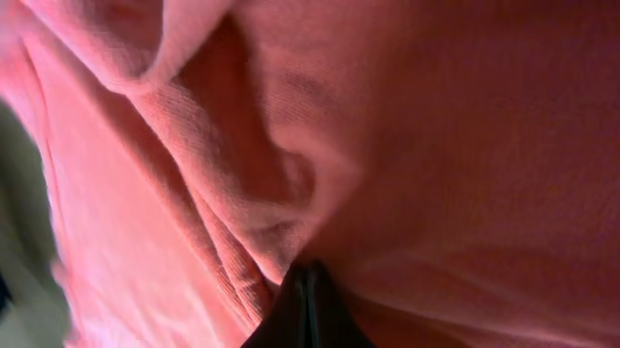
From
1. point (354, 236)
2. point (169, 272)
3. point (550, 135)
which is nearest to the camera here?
point (550, 135)

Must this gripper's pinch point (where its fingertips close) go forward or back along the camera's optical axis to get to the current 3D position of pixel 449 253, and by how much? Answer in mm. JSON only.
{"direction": "back", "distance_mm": 18}

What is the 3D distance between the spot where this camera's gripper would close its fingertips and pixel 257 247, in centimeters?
2.0

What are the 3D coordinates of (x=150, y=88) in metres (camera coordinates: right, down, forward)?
(-0.049, -0.027, 0.099)

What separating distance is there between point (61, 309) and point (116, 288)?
11.5 cm

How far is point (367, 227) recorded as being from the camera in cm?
8.2

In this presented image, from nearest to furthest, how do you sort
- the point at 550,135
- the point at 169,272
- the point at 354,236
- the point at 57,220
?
the point at 550,135 → the point at 354,236 → the point at 169,272 → the point at 57,220

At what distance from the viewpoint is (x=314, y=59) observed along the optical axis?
7.4cm

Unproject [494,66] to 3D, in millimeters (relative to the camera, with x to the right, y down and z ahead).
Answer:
(36, -21, 60)

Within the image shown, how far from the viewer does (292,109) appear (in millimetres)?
82

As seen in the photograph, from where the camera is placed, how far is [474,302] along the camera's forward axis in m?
0.08

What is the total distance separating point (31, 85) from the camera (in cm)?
14.4

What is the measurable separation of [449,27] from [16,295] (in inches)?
15.91

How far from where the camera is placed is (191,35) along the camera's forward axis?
0.281ft

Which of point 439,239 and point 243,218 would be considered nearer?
point 439,239

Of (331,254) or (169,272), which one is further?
(169,272)

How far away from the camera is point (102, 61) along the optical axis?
0.10 m

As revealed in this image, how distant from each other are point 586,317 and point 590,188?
0.095 feet

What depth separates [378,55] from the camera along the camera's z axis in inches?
2.66

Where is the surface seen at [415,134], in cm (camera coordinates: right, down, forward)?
(2.5, -0.9, 7.1)

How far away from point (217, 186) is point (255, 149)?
1.7 cm

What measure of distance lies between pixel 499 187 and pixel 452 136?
0.01 m

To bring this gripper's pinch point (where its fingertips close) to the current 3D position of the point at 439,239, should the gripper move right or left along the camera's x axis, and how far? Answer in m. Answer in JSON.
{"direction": "right", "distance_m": 0.032}

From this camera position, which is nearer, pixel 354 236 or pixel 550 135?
pixel 550 135

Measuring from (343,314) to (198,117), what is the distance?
68 millimetres

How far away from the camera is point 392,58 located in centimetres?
6.7

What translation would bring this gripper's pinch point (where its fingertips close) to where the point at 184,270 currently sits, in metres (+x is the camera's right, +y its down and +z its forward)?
(-0.051, 0.006, 0.037)
